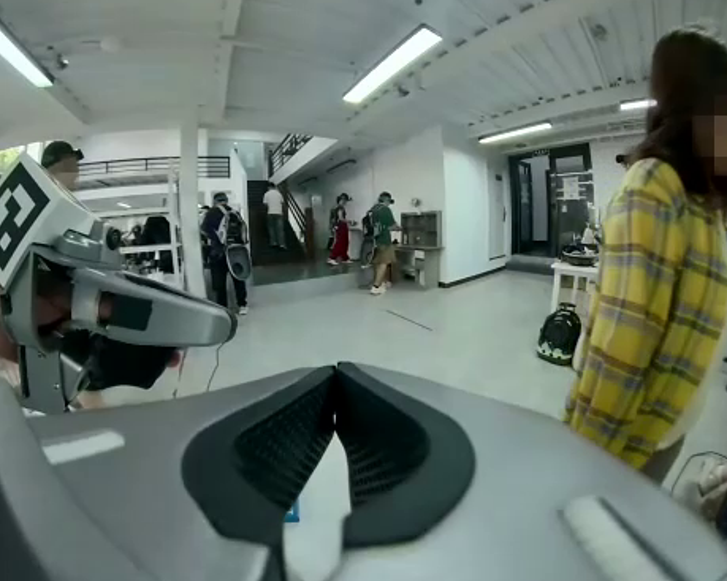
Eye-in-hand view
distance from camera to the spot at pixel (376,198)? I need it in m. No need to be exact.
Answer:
4.8 m
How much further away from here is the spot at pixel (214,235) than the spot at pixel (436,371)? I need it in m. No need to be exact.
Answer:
0.9 m
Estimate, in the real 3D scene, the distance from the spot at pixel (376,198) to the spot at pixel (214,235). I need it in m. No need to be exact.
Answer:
3.2 m
